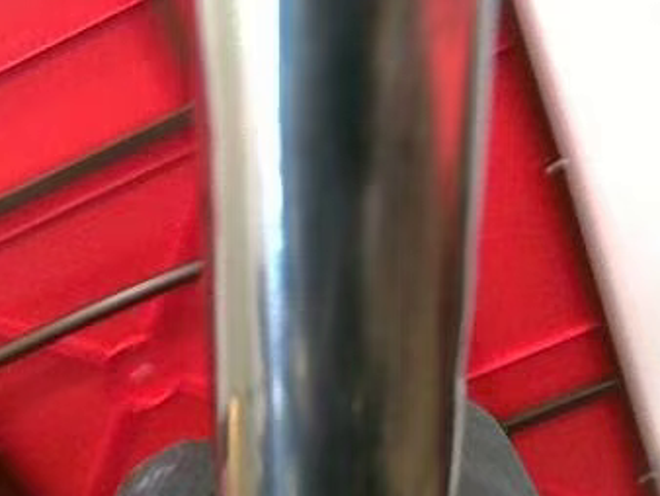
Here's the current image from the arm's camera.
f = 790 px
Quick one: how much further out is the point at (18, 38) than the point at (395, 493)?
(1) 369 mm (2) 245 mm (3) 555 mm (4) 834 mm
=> 3
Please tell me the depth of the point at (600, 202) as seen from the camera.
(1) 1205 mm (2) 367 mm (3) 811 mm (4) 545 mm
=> 3
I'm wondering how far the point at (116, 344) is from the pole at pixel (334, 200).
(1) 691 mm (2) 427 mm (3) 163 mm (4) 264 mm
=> 1
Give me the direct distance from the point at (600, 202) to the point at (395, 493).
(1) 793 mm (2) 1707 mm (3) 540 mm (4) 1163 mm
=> 1
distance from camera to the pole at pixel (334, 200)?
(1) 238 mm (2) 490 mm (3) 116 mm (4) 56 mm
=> 4
